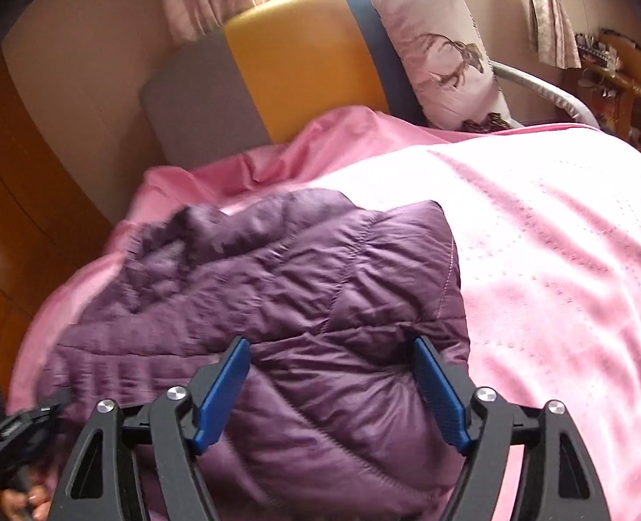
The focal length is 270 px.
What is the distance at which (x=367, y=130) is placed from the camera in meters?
0.637

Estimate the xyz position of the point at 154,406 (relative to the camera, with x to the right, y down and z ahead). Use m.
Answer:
(-0.051, 0.044, 0.061)

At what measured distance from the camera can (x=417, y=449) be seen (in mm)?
88

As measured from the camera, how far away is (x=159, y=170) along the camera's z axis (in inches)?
28.18

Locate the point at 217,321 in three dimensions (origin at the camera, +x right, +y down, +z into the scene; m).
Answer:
(-0.069, 0.041, 0.167)

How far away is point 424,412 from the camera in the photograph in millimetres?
98

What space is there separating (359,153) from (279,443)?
634 millimetres

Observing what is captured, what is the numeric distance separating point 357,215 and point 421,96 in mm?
696

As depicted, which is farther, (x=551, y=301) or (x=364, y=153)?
(x=364, y=153)

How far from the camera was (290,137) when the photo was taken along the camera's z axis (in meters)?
0.778

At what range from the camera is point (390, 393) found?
0.108 metres

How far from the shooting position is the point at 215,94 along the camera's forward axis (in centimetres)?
68.2

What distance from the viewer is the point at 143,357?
0.166 meters

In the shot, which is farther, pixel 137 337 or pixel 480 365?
pixel 137 337

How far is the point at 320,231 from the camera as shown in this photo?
0.181 metres

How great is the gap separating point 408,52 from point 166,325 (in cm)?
83.3

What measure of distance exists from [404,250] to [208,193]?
81.1 cm

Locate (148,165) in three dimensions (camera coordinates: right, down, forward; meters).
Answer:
(-0.835, -0.466, 1.048)

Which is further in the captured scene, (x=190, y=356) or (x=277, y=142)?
(x=277, y=142)

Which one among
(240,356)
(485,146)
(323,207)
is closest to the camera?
(240,356)

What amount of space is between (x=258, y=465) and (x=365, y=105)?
34.35 inches

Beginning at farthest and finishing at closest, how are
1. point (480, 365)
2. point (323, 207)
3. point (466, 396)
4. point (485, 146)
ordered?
point (485, 146), point (323, 207), point (480, 365), point (466, 396)

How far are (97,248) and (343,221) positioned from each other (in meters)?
1.599
